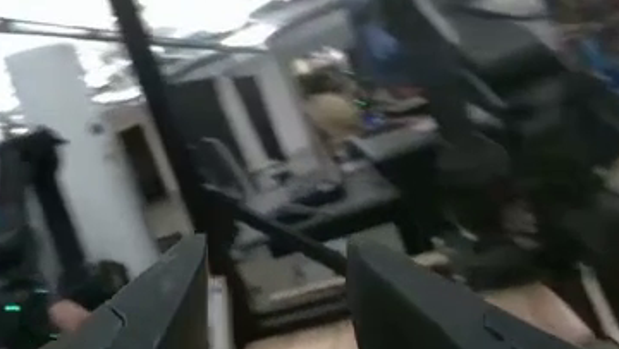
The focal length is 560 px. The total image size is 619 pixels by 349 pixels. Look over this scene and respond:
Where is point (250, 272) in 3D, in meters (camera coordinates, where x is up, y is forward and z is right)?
(-0.148, 0.847, -0.093)

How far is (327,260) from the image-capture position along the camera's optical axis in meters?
0.780

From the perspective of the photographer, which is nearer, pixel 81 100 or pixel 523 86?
pixel 523 86

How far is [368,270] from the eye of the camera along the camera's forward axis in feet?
0.313

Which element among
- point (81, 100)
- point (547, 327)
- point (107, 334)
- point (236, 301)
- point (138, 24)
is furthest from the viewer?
point (81, 100)

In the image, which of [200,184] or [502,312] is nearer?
[502,312]

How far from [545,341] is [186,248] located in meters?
0.057

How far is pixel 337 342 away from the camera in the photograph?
72.7 centimetres

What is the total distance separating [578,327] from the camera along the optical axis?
591mm

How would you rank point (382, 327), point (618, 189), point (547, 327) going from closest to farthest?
point (382, 327)
point (618, 189)
point (547, 327)

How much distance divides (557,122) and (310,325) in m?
0.467

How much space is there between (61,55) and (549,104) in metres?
4.103

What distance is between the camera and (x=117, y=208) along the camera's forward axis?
409.5 centimetres

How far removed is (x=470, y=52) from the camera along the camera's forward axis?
1.765ft

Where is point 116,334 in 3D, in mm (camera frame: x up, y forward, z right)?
(-19, 65, -23)

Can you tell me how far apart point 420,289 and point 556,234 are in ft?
1.562

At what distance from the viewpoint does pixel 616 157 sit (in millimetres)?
462

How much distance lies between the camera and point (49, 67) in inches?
152.77

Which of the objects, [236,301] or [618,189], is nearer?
[618,189]

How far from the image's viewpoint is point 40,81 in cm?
384.7

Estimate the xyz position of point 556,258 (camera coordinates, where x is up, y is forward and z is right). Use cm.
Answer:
(-7.2, 52.2, 20.9)

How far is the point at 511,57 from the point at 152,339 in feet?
1.685

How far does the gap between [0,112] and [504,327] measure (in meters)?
5.098
